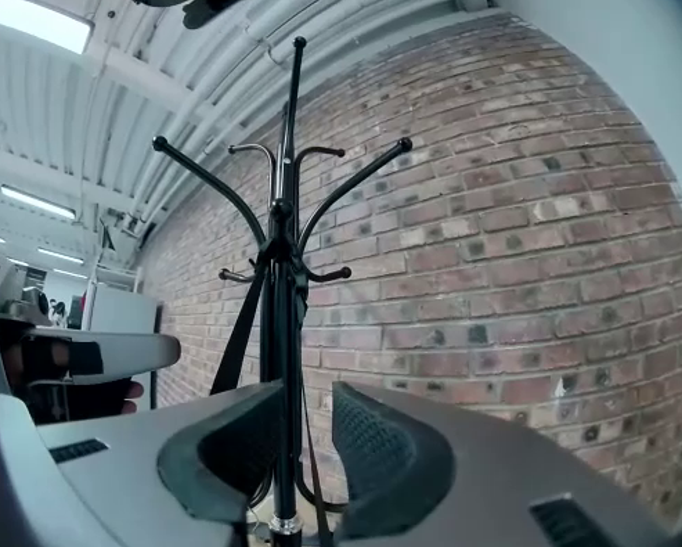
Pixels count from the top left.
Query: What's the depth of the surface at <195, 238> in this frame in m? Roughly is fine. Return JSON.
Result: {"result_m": 1.21}
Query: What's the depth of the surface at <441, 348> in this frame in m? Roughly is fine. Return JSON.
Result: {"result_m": 0.42}
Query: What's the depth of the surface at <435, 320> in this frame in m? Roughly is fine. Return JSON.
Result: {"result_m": 0.44}
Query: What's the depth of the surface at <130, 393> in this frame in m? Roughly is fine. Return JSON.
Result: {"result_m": 0.09}
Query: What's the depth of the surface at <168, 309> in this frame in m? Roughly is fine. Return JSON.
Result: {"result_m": 1.24}
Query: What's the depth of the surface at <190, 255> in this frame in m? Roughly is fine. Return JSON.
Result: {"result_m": 1.20}
